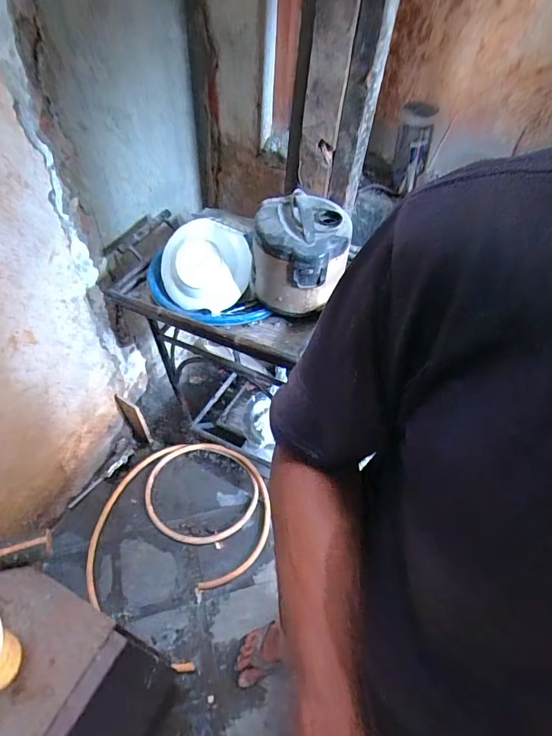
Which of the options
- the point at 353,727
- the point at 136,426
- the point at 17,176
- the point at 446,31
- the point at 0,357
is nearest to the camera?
the point at 353,727

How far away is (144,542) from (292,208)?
105.9cm

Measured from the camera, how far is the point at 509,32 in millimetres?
1024

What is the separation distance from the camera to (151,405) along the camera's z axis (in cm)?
167.1

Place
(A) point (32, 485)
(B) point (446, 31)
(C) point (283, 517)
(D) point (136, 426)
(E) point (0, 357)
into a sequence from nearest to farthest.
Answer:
1. (C) point (283, 517)
2. (E) point (0, 357)
3. (B) point (446, 31)
4. (A) point (32, 485)
5. (D) point (136, 426)

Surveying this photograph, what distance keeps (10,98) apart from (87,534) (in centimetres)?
117.3

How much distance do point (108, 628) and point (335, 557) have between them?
1.123ft

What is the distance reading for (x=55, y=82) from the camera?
875 millimetres

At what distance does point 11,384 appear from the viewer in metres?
1.028

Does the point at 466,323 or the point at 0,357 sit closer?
the point at 466,323

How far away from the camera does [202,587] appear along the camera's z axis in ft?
4.154

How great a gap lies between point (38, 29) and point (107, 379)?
86.3 centimetres

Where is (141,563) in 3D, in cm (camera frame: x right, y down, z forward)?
(-40.2, 58.3, 128.9)

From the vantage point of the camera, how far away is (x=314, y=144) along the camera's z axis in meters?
1.018

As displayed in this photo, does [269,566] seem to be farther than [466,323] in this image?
Yes

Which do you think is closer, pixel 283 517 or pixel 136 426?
pixel 283 517

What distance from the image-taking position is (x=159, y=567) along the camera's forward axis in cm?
128.6

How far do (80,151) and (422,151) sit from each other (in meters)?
0.837

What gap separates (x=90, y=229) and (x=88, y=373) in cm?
40.5

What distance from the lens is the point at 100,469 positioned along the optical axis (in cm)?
147.6

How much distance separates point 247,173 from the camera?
1.374m

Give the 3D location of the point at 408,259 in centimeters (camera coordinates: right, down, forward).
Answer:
(6.2, -5.1, 20.2)

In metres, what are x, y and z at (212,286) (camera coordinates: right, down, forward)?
(-0.150, -0.191, 1.022)
